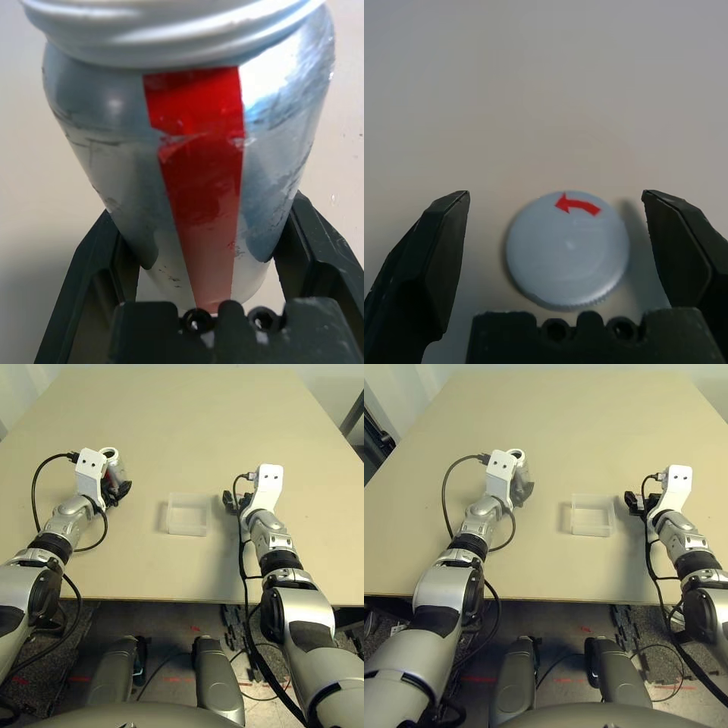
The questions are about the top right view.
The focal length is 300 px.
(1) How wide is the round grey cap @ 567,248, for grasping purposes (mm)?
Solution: That'd be about 52 mm.
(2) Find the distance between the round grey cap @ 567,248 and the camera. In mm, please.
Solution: It's about 125 mm away.
